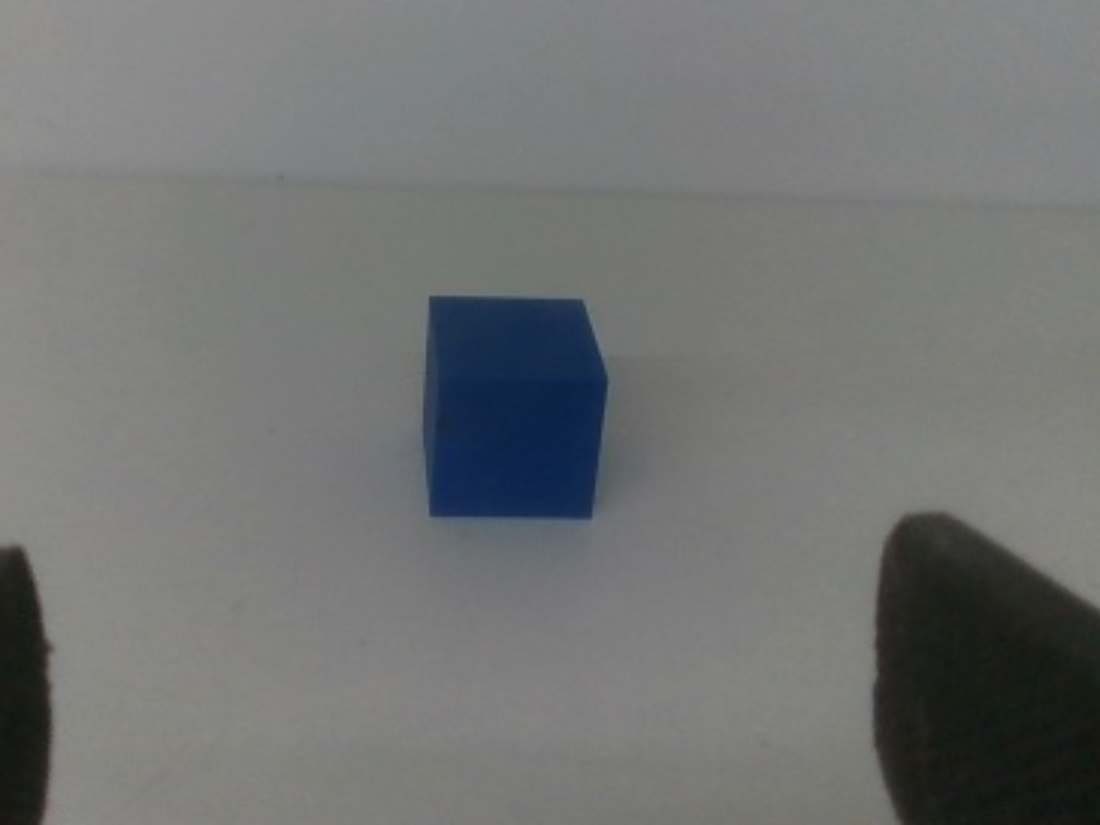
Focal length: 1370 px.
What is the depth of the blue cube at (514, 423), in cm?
42.3
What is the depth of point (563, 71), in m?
0.61
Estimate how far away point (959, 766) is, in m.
0.10
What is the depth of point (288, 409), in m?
0.46
